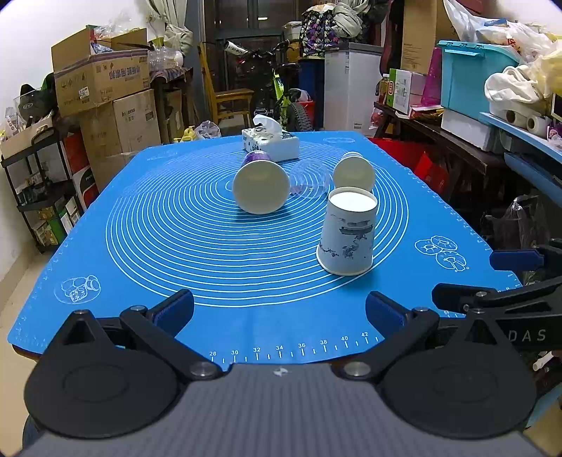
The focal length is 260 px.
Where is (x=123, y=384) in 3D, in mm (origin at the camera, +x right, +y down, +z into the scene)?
(-37, 36, 46)

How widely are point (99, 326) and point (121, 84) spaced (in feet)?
4.064

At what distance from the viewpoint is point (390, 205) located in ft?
1.304

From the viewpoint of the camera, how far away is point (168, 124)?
5.037ft

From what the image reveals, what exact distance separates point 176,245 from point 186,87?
186.9 centimetres

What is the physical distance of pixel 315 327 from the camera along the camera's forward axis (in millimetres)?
226

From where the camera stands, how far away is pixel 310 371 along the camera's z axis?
0.059 meters

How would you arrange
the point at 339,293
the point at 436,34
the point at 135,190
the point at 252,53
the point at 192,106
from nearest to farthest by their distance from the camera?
1. the point at 339,293
2. the point at 135,190
3. the point at 436,34
4. the point at 252,53
5. the point at 192,106

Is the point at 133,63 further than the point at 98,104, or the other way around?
the point at 133,63

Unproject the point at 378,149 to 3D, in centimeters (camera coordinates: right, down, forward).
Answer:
(24.6, -20.8, 61.9)

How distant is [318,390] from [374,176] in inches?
15.14

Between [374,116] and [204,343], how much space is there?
155.1 cm

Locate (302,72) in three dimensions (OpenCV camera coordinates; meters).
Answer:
(0.195, -1.472, 2.133)

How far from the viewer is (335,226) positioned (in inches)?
10.06

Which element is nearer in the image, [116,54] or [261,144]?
[261,144]

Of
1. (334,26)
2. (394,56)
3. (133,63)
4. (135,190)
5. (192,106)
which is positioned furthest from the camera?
(192,106)

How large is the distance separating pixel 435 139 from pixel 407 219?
0.679m

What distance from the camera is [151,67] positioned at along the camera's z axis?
110.1cm

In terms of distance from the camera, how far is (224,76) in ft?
8.955

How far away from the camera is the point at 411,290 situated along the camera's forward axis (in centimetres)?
25.3

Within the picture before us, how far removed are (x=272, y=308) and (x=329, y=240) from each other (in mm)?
90

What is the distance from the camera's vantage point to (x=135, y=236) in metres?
0.344

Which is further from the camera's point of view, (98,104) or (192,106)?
(192,106)
